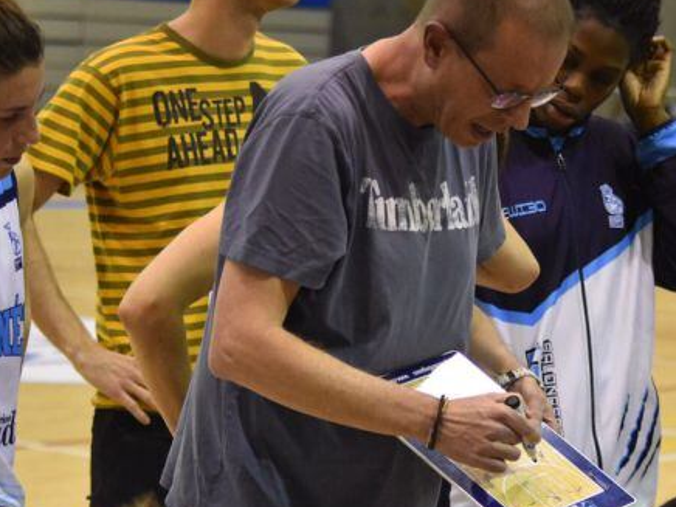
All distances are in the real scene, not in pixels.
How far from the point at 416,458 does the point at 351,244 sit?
12.6 inches

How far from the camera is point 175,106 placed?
3.72 metres

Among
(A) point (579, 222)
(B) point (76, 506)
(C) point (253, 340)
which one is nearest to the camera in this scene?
(C) point (253, 340)

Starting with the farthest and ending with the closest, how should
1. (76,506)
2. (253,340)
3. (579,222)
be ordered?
1. (76,506)
2. (579,222)
3. (253,340)

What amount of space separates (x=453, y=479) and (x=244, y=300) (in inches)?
13.8

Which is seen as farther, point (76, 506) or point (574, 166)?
point (76, 506)

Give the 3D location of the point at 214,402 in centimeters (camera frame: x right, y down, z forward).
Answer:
(-16, 19, 255)

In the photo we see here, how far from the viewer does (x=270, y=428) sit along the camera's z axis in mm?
2503

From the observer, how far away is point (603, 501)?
2.55m

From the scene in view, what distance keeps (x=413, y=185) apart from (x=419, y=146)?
5 centimetres

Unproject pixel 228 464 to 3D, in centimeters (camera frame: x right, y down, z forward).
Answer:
(-14, 27, 252)

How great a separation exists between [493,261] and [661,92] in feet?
2.08

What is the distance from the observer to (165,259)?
2.73 meters

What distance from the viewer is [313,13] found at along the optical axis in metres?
23.3

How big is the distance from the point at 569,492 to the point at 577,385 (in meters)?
0.73

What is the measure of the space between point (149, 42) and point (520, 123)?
1466mm

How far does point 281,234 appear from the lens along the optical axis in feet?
7.77

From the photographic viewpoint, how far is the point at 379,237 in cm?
247

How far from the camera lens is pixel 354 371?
2353 millimetres

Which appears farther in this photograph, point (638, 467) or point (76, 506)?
point (76, 506)

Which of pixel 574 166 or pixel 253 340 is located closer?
pixel 253 340

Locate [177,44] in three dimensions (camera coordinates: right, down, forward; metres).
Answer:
(-0.31, -0.41, 3.80)

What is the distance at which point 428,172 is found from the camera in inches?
100
